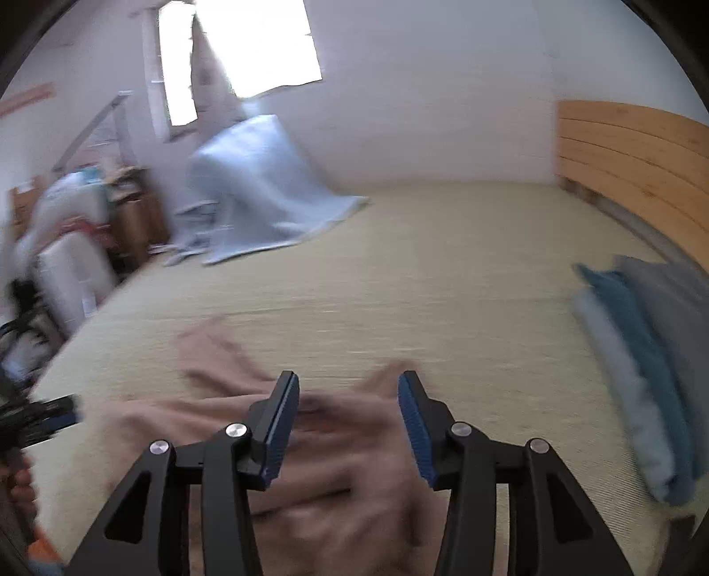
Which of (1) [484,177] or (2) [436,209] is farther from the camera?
(1) [484,177]

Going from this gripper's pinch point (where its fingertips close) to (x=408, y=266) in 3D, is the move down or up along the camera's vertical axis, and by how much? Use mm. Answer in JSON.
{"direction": "up", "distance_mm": 111}

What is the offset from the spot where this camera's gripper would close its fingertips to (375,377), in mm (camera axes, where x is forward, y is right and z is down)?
(183, 30, 49)

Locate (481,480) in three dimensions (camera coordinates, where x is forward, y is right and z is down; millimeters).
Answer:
(57, 37, 48)

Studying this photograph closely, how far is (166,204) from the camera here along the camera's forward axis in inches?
51.70

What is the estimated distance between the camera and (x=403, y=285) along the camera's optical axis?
46.7 cm

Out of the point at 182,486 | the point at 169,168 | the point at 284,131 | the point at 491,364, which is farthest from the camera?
the point at 169,168

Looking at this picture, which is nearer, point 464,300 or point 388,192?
point 464,300

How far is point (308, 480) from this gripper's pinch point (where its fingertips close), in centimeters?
13.0

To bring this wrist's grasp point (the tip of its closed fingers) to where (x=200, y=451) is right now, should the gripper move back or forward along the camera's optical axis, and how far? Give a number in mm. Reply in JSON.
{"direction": "back", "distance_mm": 58}

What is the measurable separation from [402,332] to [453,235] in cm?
36.1

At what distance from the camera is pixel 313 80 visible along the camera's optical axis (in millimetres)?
919

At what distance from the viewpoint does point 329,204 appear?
91.3cm

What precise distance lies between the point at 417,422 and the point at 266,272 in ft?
1.919

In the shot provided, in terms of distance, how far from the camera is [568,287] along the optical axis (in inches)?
14.66

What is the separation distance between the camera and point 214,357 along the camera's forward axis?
39.3 centimetres

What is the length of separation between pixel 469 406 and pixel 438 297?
0.205m

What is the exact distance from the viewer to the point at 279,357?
373 millimetres

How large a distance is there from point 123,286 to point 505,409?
1.280 m

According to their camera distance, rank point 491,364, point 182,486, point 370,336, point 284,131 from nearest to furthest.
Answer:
point 182,486
point 491,364
point 370,336
point 284,131

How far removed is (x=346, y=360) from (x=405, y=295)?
0.528ft

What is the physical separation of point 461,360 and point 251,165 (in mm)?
882

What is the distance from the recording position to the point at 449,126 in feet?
3.014

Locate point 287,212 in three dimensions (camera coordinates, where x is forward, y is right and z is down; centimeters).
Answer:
(78.2, -18.8, -28.2)

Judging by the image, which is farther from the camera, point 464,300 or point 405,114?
point 405,114

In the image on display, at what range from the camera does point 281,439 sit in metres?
0.087

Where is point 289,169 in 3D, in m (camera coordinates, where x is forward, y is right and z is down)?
(0.901, -0.221, -0.505)
